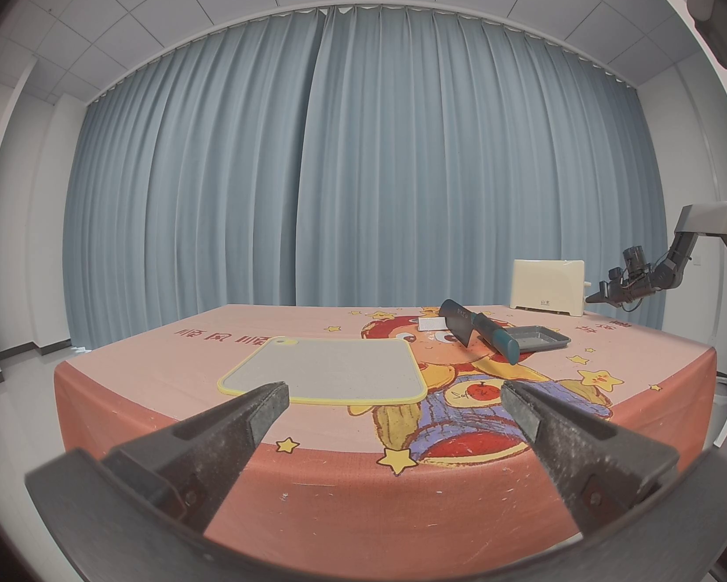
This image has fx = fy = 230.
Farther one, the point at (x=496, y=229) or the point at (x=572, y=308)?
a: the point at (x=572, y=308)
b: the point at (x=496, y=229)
b
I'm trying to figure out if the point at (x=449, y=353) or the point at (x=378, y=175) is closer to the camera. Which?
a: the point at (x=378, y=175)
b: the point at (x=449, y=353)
b
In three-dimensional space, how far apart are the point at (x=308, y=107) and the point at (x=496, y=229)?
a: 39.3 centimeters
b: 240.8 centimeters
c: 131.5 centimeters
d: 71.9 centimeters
c
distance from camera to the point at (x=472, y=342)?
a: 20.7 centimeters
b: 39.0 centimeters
b
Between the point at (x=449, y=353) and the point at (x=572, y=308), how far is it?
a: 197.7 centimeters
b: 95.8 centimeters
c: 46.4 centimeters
c
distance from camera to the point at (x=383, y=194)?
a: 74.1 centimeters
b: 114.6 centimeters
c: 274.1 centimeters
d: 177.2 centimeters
b
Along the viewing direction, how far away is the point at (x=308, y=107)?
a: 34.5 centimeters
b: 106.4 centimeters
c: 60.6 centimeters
b
